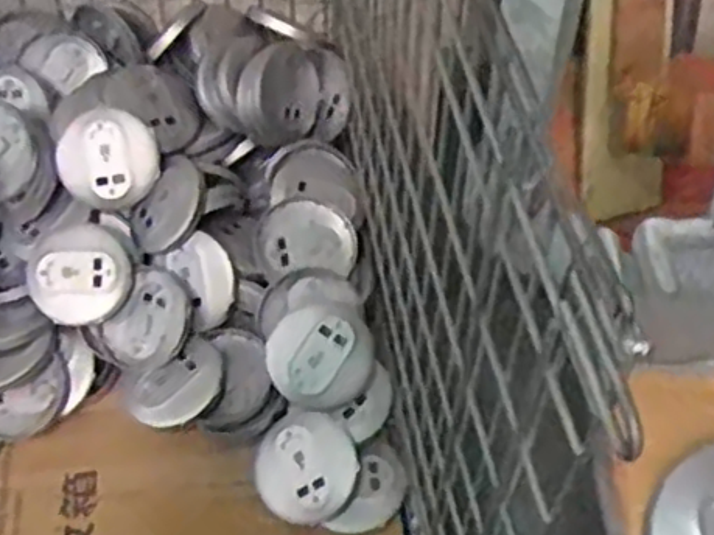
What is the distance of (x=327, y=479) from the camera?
3.435 ft

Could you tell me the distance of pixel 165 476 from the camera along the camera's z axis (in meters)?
1.072

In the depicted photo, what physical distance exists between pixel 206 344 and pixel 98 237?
185mm

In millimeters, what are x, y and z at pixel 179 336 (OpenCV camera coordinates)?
(-220, 86, 1108)

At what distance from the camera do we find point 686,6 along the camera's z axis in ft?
4.536

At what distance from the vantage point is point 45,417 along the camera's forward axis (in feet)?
3.588

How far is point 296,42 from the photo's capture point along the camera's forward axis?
118.9cm

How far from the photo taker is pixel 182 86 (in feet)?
3.809

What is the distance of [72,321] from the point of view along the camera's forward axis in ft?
3.570

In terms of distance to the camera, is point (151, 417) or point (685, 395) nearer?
point (685, 395)

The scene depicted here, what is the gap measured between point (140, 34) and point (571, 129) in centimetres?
65.4

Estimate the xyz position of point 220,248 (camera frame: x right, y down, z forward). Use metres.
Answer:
(-0.168, -0.024, 1.101)

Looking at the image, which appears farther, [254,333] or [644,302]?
[254,333]

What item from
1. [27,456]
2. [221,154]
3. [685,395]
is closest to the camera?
[685,395]

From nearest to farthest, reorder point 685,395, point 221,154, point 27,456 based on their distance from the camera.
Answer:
point 685,395 → point 27,456 → point 221,154

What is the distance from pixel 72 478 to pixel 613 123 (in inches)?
35.59

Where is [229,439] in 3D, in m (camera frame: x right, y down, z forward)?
(-0.153, 0.206, 1.077)

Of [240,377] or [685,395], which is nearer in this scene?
[685,395]

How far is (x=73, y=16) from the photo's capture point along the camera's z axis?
1190 millimetres

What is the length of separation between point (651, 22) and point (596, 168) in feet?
0.759

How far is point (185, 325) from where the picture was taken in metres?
1.104

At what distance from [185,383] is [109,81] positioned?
1.227ft

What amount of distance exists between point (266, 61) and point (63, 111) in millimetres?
269
